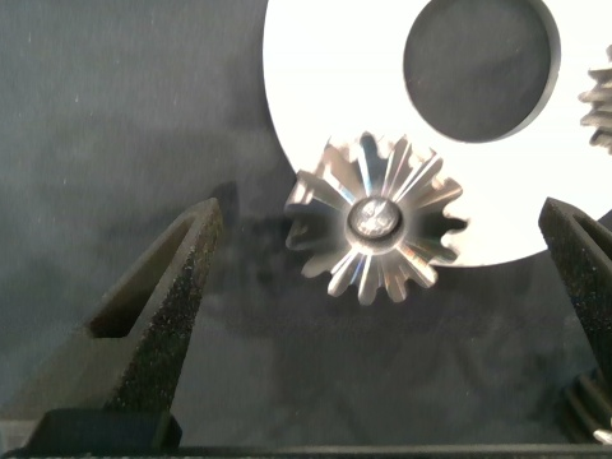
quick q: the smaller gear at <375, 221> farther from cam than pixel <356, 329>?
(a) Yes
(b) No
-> b
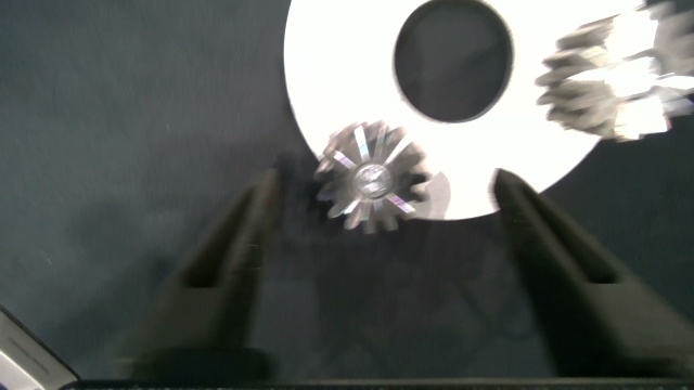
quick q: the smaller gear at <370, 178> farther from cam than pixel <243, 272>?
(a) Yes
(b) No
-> a
